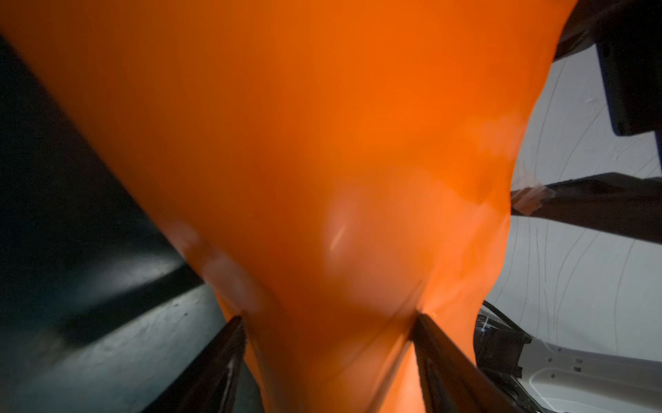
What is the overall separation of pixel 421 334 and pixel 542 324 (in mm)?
882

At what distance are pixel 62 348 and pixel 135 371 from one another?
27 millimetres

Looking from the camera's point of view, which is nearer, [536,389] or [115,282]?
[115,282]

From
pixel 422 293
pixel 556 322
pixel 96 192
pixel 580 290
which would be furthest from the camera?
pixel 556 322

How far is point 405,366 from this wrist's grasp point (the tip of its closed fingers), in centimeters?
3.6

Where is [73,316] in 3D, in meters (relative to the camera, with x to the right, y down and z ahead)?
(-0.084, 0.035, 0.076)

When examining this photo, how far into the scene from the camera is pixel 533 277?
2.103 feet

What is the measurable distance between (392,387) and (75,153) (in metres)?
0.14

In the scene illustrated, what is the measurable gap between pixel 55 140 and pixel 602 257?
33.09 inches

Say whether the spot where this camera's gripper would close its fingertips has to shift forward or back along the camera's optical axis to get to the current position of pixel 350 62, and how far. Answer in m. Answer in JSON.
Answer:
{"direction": "back", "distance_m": 0.048}

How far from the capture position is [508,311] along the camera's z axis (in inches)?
28.96

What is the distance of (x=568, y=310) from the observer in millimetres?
613

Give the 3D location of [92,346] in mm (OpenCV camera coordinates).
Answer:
(-83, 48, 81)

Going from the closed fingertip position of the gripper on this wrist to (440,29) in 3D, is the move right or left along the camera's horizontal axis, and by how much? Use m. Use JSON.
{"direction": "right", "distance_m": 0.026}

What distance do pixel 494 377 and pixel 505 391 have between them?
0.02 m

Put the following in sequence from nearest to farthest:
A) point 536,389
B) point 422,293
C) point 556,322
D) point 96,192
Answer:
point 96,192 → point 422,293 → point 536,389 → point 556,322

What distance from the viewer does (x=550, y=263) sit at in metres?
0.60

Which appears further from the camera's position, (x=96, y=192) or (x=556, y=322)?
(x=556, y=322)

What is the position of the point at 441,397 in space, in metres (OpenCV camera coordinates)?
(0.038, 0.062, 0.078)

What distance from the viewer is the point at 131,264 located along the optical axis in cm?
8.4

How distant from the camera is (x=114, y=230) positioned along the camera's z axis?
3.08 inches

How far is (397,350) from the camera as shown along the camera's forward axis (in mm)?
91

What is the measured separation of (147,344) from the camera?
3.68 inches

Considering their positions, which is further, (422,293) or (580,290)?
(580,290)

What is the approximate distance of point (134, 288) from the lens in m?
0.09

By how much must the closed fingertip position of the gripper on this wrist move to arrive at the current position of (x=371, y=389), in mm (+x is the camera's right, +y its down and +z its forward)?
(16, 16, -8)
